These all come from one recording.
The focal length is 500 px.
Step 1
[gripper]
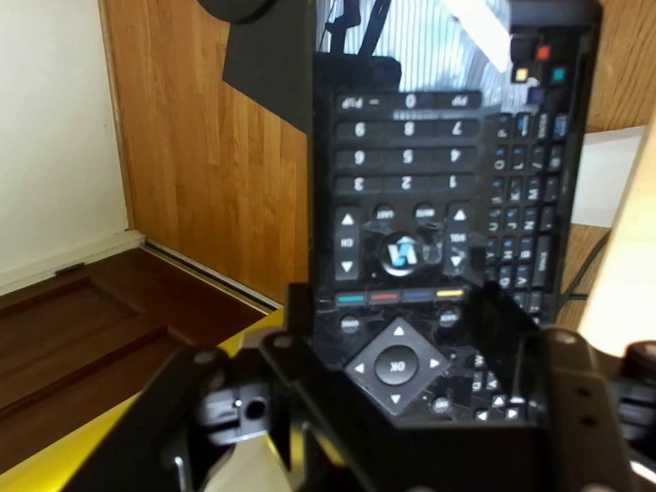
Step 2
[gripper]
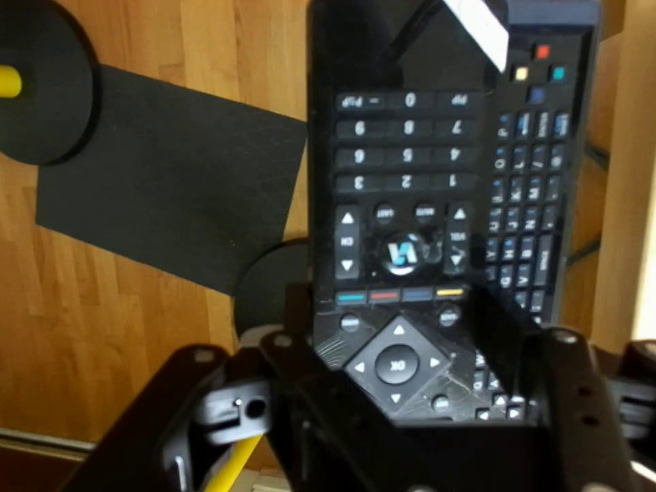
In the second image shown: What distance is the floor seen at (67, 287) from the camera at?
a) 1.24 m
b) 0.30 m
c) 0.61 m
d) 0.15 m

a

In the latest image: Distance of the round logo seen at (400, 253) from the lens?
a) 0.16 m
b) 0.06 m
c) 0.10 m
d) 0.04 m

a

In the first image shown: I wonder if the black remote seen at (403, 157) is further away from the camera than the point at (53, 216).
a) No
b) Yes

a

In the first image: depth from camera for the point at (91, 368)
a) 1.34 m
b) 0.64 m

a

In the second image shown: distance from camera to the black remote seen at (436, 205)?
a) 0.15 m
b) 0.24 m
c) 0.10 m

a

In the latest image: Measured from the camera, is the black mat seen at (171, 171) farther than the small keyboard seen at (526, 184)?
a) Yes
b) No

a

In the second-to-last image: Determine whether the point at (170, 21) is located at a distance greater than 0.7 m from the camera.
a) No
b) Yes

b

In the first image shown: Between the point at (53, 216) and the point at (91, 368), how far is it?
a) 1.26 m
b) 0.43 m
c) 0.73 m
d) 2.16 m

c

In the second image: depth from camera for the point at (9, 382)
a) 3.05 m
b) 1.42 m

b

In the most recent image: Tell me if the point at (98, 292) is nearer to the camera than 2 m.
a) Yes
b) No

a

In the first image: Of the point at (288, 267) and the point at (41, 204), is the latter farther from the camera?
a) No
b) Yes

b

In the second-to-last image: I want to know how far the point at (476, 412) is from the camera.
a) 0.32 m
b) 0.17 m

b

